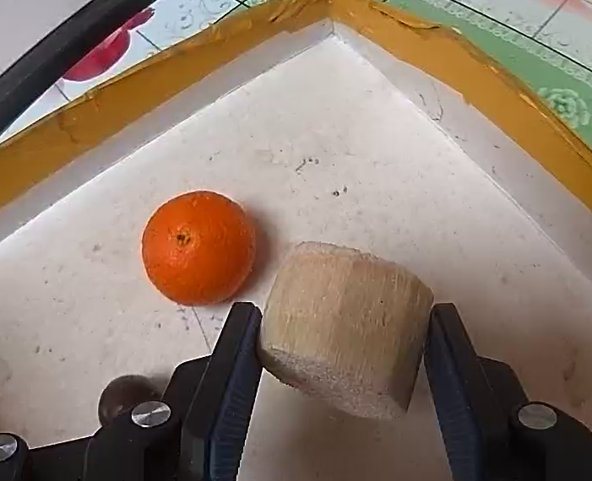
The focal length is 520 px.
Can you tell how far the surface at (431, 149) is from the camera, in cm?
17.7 cm

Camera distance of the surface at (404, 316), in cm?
10.8 cm

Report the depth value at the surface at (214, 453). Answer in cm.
7.7 cm

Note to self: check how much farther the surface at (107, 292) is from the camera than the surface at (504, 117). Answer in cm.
3.4 cm

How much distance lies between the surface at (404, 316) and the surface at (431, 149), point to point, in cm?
8.9 cm

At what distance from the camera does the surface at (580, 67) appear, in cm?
18.5 cm

